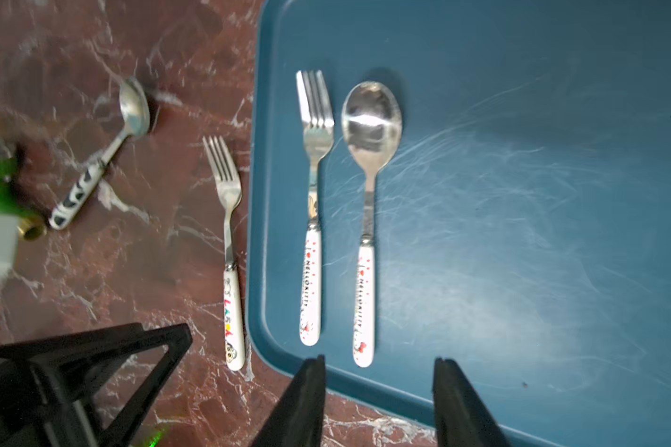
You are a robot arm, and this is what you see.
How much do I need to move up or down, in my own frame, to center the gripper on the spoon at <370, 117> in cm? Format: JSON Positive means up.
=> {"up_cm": 4.2}
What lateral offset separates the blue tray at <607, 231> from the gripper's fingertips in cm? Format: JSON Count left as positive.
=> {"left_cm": -12.6}
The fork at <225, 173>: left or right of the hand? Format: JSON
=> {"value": "left"}
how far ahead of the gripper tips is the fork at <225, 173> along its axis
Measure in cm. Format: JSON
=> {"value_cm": 16.8}
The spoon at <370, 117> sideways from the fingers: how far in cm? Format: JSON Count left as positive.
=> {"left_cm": 0.6}
